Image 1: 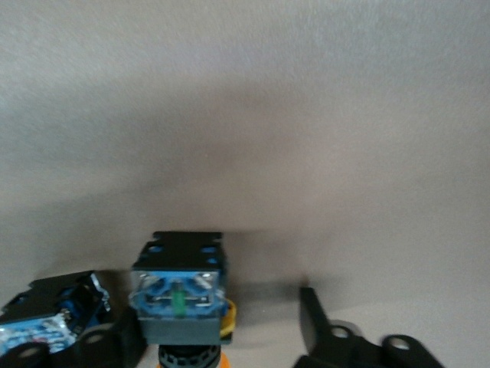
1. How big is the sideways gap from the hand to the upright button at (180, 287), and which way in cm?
left 1.6 centimeters
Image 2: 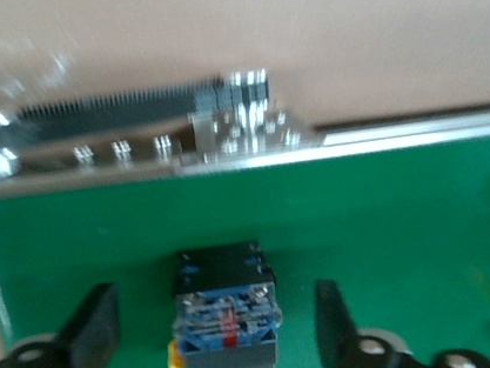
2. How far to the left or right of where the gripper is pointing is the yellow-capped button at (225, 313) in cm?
right 0.3 centimeters
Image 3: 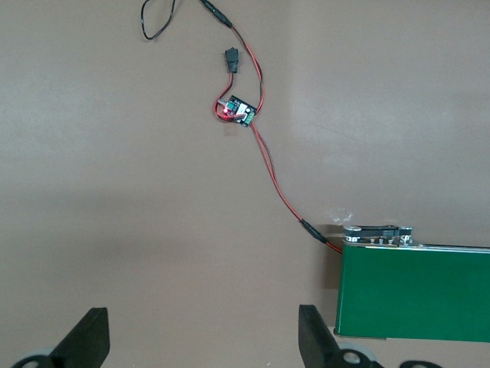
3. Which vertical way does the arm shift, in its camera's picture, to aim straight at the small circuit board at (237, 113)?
up
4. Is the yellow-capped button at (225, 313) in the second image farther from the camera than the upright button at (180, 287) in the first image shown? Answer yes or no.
yes
